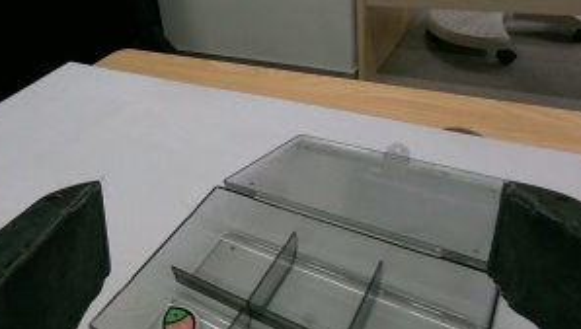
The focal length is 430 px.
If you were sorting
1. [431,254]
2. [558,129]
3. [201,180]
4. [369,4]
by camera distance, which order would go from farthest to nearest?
[369,4]
[558,129]
[201,180]
[431,254]

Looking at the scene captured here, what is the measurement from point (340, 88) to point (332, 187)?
0.661ft

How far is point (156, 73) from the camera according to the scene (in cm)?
59.6

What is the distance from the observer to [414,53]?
1.780m

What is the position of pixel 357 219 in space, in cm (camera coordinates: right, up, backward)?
(4.9, -4.0, -31.6)

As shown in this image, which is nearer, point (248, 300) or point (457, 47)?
point (248, 300)

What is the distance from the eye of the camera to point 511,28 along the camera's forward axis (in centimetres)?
186.1

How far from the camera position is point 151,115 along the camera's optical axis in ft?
1.538

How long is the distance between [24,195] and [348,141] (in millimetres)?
308

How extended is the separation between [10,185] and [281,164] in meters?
0.271

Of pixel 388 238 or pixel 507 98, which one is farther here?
pixel 507 98

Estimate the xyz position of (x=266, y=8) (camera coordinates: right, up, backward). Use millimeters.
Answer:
(-89, 552, -1502)

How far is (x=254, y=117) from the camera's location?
0.443 meters

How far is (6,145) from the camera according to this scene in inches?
17.97

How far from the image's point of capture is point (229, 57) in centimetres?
166.2

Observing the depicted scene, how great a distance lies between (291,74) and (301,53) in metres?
1.066

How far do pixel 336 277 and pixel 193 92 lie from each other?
0.310m

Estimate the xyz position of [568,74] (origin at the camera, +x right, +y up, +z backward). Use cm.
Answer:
(95.5, 31.0, -153.5)

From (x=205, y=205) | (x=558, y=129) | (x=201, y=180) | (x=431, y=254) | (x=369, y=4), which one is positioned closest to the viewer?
(x=431, y=254)

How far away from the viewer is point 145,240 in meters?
0.322

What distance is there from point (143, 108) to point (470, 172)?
0.353 m

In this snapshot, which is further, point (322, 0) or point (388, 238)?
point (322, 0)

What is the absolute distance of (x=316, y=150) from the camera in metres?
0.381
